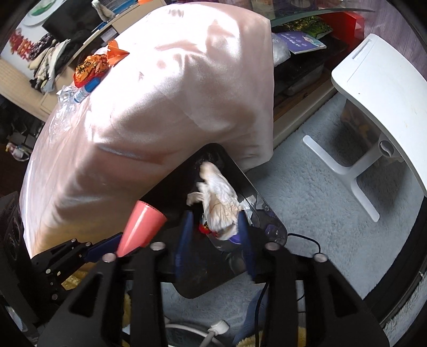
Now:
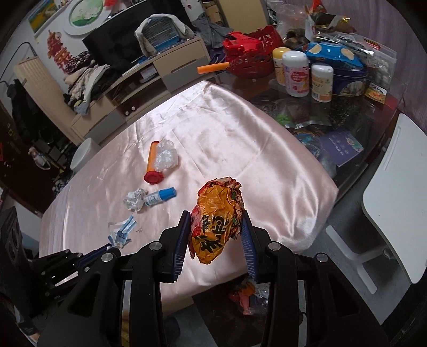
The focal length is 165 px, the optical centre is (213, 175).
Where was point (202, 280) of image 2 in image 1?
[98, 135]
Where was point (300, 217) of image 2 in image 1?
[215, 36]
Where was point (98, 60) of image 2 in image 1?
[60, 38]
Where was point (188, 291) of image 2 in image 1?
[87, 162]
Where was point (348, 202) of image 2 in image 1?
[326, 113]
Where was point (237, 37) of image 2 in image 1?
out of view
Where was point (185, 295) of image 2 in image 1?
[87, 171]
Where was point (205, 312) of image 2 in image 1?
hidden
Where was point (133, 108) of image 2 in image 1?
hidden
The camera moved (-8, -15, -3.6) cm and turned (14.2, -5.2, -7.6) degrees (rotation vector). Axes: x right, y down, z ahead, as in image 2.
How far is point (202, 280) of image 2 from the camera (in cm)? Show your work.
Same point in image 1: (98, 135)
Lens distortion: too large to triangulate
Depth by eye ≈ 17.8 cm
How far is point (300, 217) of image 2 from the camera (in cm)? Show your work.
Same point in image 1: (215, 36)
Lens distortion: too large to triangulate
Depth by eye ≈ 18.0 cm
